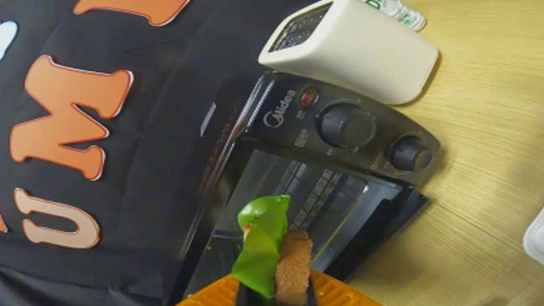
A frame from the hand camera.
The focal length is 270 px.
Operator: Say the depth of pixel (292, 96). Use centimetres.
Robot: 18.0 cm.
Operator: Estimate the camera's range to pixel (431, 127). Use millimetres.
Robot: The camera is 247 mm from pixel (431, 127).
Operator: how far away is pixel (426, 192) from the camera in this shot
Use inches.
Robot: About 9.0 in from the camera.
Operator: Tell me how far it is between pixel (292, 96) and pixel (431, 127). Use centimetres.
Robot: 16.3 cm
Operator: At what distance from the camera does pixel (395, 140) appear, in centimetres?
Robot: Maybe 21.2 cm.
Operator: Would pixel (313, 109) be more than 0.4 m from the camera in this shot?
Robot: no
